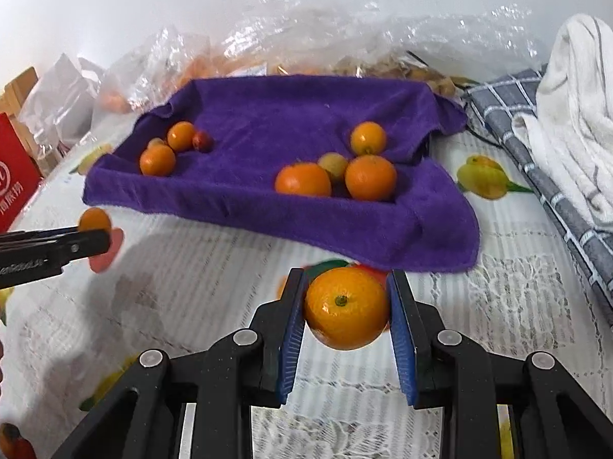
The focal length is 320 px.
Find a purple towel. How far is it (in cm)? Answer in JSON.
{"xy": [265, 123], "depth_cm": 34.9}
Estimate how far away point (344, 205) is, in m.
0.21
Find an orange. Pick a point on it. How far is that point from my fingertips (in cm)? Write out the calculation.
Where the fingertips would meet: pixel (349, 285), depth ≈ 12.9 cm
Orange: pixel (345, 301), depth ≈ 10.1 cm
Forward = object depth − fingertip depth = 10.1 − 12.9 = -2.8 cm
Right of the fingertips ≈ -0.2 cm
Down from the fingertips ≈ -0.2 cm
Distance = √(forward² + right² + down²) = √((-2.8)² + (-0.2)² + (-0.2)²) = 2.8 cm
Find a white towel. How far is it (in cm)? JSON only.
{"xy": [606, 158], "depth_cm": 19.2}
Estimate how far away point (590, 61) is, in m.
0.21
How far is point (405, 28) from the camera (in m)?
0.32
